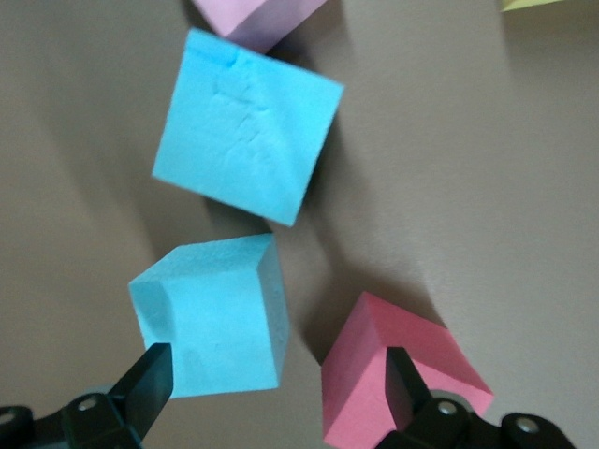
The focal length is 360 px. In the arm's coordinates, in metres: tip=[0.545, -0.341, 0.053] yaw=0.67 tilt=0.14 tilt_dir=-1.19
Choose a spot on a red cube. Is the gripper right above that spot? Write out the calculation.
Red cube: at (360, 382)
Spot straight below the gripper: (282, 351)
Error right in the image ~ 0.037 m
Error up in the image ~ -0.009 m
Image right, in the arm's axes = (cos(yaw), sin(yaw)) = (cos(0.67), sin(0.67)) = (0.784, 0.621)
Image up, in the arm's axes = (-sin(yaw), cos(yaw)) = (-0.621, 0.784)
Move = error right * image right + error up * image up = 0.037 * (0.784, 0.621) + (-0.009) * (-0.621, 0.784) = (0.035, 0.016) m
New position = tip + move = (0.545, -0.341) + (0.035, 0.016) = (0.580, -0.325) m
Length of the move = sqrt(0.035**2 + 0.016**2) = 0.038 m
Lined up (within 0.02 m)? 0.038 >= 0.02, so no
